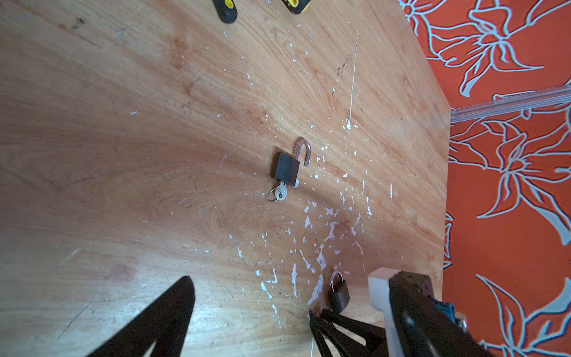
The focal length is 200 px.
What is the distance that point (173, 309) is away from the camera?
0.261 feet

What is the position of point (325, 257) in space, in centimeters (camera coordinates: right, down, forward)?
(4.9, 11.1, 27.7)

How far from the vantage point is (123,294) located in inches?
5.65

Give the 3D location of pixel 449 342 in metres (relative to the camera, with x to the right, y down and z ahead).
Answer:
(0.048, 0.048, 0.060)

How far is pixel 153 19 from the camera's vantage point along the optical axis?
0.16 metres

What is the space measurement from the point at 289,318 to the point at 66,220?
22.2 cm

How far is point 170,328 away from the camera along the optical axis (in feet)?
0.27

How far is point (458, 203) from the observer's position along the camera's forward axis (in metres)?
0.69

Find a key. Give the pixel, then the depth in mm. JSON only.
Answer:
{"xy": [279, 192], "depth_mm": 229}

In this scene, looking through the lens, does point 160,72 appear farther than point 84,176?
Yes

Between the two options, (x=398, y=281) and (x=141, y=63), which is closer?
(x=398, y=281)

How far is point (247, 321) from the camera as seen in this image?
7.93 inches

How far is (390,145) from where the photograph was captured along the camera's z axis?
415 millimetres

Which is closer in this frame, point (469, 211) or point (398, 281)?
point (398, 281)

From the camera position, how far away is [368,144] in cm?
36.1

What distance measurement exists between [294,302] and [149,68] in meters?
0.27

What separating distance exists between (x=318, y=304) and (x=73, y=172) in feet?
0.91

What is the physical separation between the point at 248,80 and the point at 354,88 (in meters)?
0.20
